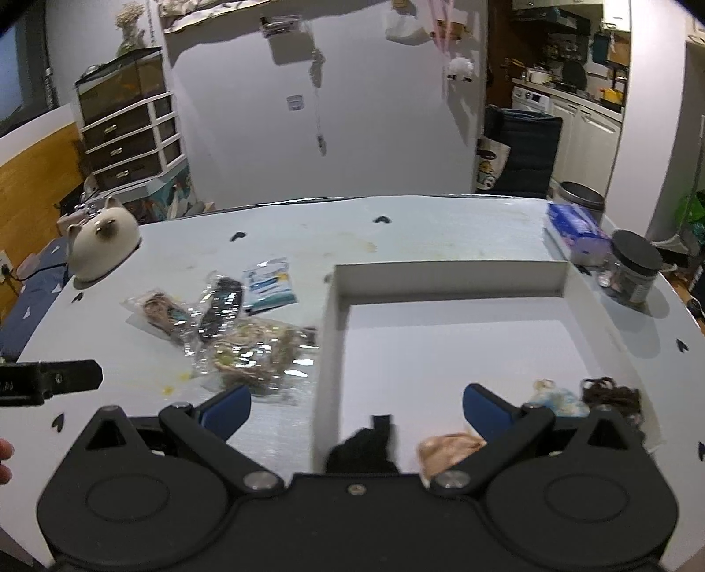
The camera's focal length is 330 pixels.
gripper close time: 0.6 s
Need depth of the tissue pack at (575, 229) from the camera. 436 millimeters.
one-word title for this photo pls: Sorting
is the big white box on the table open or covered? The white box is open at the top.
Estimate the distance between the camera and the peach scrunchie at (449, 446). 241 millimeters.
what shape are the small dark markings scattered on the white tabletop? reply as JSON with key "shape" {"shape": "heart"}
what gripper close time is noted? 0.6 s
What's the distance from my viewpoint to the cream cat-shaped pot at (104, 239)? 487 millimeters.
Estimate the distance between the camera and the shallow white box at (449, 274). 399 millimeters.
